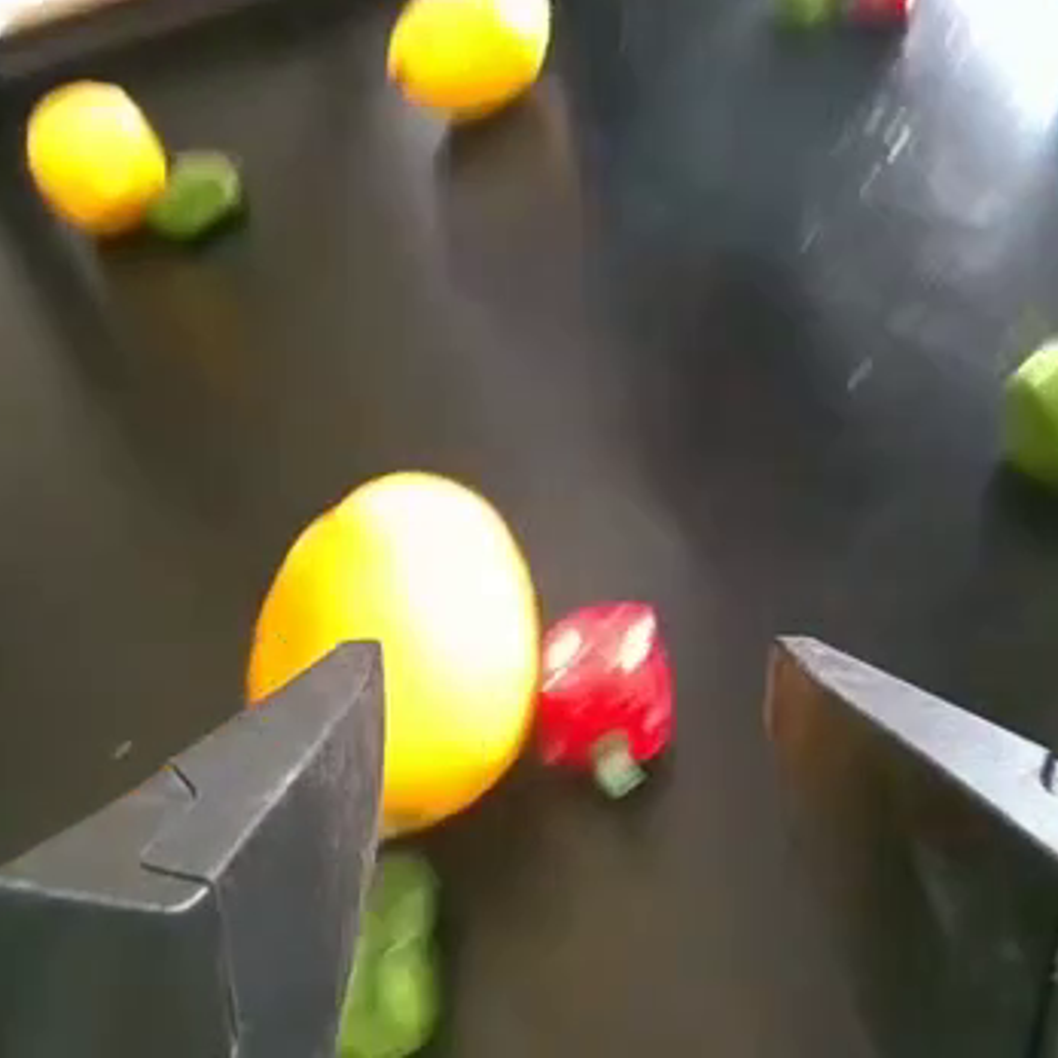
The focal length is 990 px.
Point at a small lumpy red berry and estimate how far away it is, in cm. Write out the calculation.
Location: (608, 687)
Opposite edges: (605, 605), (605, 791)
Apparent size = 791 - 605 = 186 px
True size ≈ 3.9 cm
Depth = focal length * true size / apparent size = 990 * 3.9 / 186 = 20.8 cm
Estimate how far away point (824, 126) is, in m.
0.343
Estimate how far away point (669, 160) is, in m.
0.351
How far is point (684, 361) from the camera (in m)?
0.286
